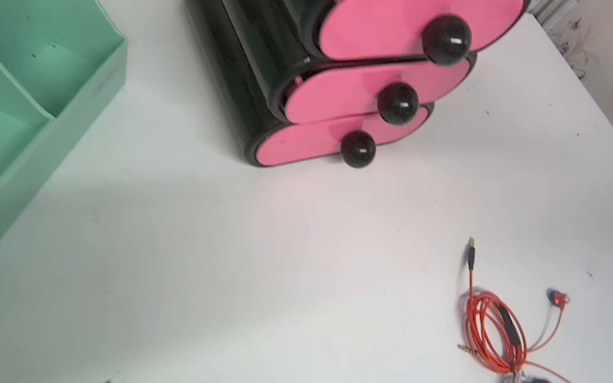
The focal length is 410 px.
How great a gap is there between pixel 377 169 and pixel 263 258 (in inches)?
5.79

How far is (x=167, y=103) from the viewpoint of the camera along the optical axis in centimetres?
33.7

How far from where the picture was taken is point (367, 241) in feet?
1.148

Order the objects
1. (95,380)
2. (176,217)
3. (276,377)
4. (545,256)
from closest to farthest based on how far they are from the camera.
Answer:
(95,380) → (276,377) → (176,217) → (545,256)

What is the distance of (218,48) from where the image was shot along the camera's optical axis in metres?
0.331

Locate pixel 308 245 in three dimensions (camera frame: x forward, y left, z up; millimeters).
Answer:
(327, -3, -39)

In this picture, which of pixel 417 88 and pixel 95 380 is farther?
pixel 417 88

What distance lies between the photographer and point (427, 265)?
36.2cm

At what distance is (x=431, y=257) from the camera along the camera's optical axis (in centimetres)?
36.8

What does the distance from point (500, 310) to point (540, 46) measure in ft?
1.715

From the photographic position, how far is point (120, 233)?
277 mm

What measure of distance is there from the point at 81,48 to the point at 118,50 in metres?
0.047

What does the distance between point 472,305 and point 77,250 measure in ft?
1.005

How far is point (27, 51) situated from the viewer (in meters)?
0.301

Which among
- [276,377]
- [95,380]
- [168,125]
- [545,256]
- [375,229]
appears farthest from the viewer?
[545,256]

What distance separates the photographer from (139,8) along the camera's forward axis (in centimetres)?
37.3

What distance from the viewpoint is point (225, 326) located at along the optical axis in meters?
0.275

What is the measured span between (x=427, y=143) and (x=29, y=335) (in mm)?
371

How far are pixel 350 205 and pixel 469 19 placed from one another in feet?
0.552

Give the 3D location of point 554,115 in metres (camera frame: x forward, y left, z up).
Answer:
(0.585, -0.367, 0.106)

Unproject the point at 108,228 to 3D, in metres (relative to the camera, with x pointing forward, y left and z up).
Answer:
(0.275, 0.128, -0.022)

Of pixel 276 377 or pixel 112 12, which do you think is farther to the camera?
pixel 112 12
